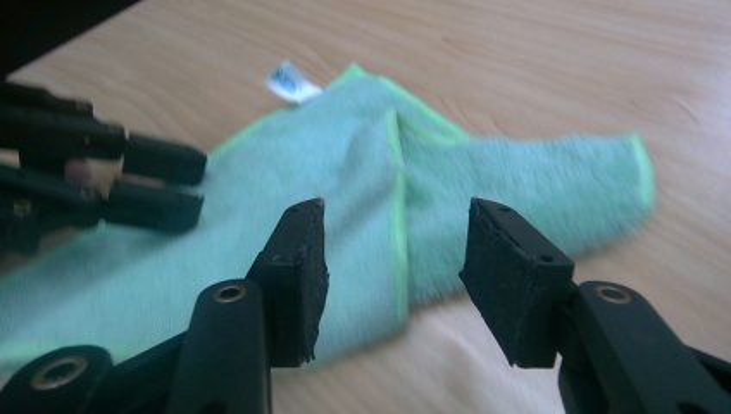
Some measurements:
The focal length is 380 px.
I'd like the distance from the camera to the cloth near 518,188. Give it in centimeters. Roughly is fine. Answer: Its depth is about 18cm.
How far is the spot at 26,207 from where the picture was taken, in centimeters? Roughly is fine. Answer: I'd estimate 15cm.
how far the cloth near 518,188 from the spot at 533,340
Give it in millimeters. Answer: I get 116mm.
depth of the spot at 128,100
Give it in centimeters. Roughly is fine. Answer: 29cm or so.
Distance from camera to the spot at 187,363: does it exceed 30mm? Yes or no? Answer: yes
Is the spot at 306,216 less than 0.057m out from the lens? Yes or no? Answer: no
